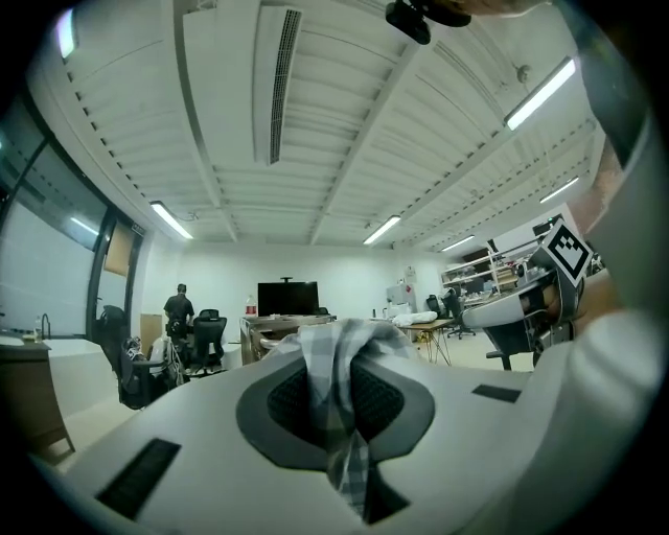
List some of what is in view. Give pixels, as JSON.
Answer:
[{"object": "cloth", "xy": [341, 362]}]

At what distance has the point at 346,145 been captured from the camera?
166.4 centimetres

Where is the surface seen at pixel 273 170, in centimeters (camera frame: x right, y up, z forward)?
(-81.2, 129.0, 190.2)

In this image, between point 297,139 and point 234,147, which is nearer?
point 234,147

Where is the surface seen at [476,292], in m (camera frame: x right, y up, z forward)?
(4.430, -0.847, 3.846)

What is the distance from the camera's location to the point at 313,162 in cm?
187.2

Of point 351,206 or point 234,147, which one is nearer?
point 234,147

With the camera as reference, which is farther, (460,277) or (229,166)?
(460,277)

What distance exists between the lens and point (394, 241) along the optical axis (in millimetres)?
5050

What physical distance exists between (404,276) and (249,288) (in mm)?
4333

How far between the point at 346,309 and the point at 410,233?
295.5 centimetres

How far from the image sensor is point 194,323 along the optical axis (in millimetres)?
1632

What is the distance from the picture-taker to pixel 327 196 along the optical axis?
259.1cm

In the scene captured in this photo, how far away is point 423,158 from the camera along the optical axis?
1.836 m

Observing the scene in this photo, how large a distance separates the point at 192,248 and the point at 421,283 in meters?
6.654

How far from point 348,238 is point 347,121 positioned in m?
3.143

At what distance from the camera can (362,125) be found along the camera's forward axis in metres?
1.398

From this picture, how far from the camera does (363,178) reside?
2.244 meters
